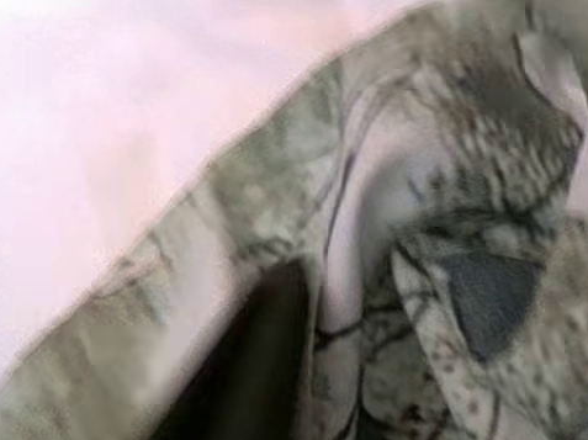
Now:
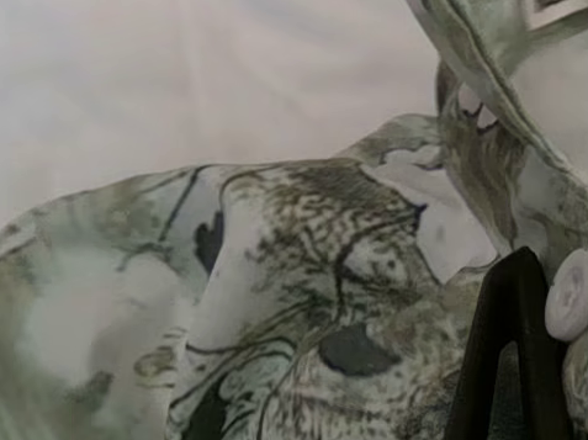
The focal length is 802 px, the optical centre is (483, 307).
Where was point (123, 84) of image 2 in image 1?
[231, 5]
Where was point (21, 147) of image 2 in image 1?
[104, 122]
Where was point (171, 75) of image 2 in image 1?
out of view
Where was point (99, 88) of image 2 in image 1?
[199, 18]
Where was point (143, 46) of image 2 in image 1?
out of view
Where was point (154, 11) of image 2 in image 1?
out of view
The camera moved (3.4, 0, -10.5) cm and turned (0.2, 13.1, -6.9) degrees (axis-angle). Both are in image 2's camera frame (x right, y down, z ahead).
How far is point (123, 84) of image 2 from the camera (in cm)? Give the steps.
In image 1: (231, 5)
Lens distortion: small
Without the rotation = (231, 5) rotated by (-0.2, -13.1, 6.9) degrees = (55, -65)
Disparity in y = -65 − 84 = -149 px
Pixels from centre = -65 − 307 = -372 px
Depth = (focal length × move down − pixels from centre × move ahead) / disparity = (802 × 0 − (-372) × (-10.5)) / (-149) = (0 − 3906) / (-149) = -3906 / (-149) = 26.2 cm
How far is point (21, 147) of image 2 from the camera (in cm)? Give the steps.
In image 1: (104, 122)
Lens distortion: small
Without the rotation = (104, 122) rotated by (-0.2, -13.1, 6.9) degrees = (-121, 35)
Disparity in x = -121 − 21 = -142 px
Pixels from centre = -121 − 483 = -604 px
Depth = (focal length × move right − pixels from centre × move ahead) / disparity = (802 × 3.4 − (-604) × (-10.5)) / (-142) = (2726.8 − 6342) / (-142) = -3615.2 / (-142) = 25.5 cm
